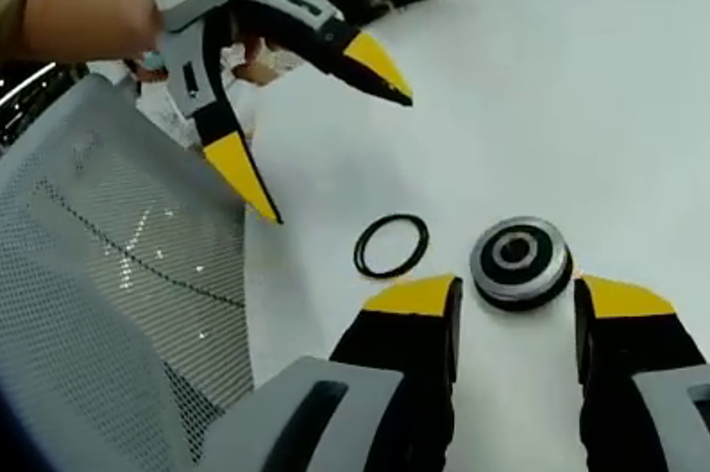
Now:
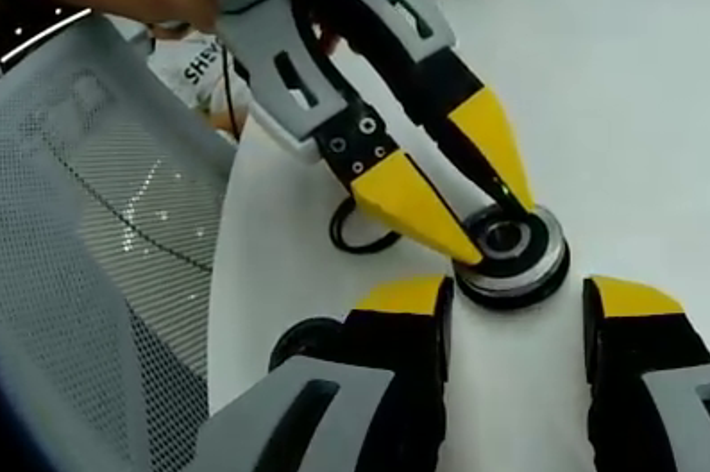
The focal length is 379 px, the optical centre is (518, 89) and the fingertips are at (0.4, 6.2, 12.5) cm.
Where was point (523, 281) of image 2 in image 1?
[532, 286]
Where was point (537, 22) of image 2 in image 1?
[516, 39]
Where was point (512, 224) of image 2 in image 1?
[521, 238]
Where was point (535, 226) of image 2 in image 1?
[541, 238]
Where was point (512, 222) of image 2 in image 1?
[521, 236]
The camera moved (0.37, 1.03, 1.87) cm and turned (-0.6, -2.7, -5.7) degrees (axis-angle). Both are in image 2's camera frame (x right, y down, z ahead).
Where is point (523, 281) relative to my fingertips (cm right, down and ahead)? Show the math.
In image 1: (532, 286)
Lens distortion: too large to triangulate
Estimated depth ≈ 11.4 cm
Right of the camera ≈ 0.2 cm
Down from the camera ≈ 6.3 cm
Offset = (right, down, depth) - fingertips = (0.2, 6.3, 11.4) - (0.4, 6.2, 12.5) = (-0.2, 0.1, -1.1) cm
Is that point where the fingertips would close? yes
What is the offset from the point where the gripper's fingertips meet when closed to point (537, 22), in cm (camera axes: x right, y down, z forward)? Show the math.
In image 1: (516, 39)
Lens distortion: too large to triangulate
Estimated depth ≈ 34.8 cm
Right of the camera ≈ 1.8 cm
Down from the camera ≈ -6.3 cm
Offset = (right, down, depth) - fingertips = (1.8, -6.3, 34.8) - (0.4, 6.2, 12.5) = (1.4, -12.5, 22.3) cm
Is that point where the fingertips would close? no
